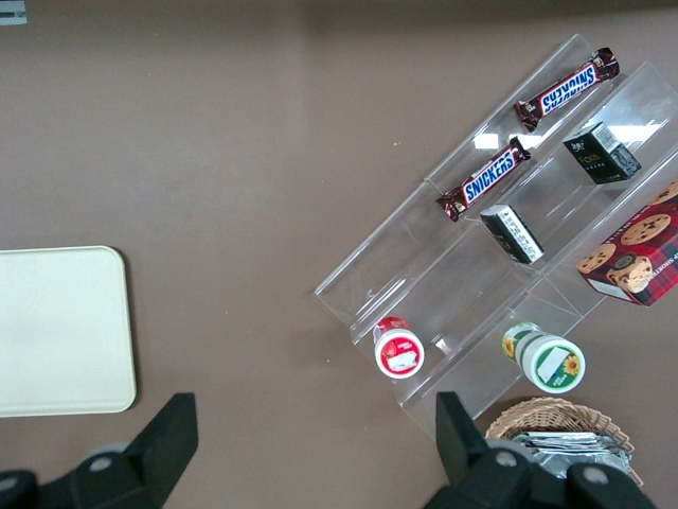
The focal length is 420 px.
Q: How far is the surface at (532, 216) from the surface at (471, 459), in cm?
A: 56.1
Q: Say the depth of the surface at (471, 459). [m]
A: 0.105
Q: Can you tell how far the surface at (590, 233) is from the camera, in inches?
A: 18.2
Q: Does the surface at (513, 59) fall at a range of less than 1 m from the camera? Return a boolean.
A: True
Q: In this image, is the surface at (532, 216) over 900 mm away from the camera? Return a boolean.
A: False
